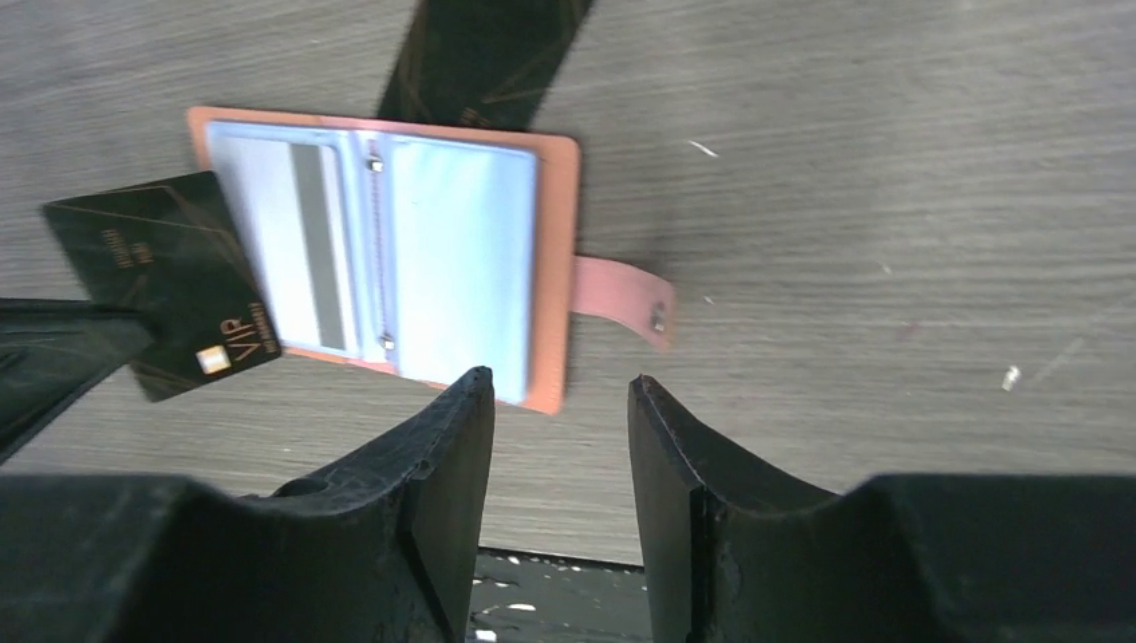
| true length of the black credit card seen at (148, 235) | 3.2 inches |
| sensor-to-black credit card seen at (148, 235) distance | 8.4 inches |
